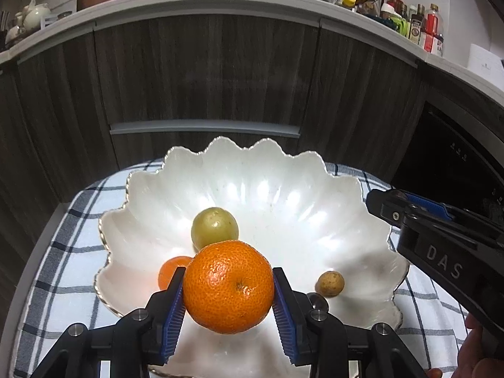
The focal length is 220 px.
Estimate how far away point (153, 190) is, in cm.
23.1
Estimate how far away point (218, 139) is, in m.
0.273
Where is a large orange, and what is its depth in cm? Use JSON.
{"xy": [228, 283], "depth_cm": 9.0}
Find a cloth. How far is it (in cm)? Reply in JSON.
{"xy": [62, 297], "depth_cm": 17.8}
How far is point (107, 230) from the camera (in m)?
0.169
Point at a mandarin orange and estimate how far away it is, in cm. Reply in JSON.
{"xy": [167, 269], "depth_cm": 17.7}
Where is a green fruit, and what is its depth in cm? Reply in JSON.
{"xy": [214, 225], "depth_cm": 20.4}
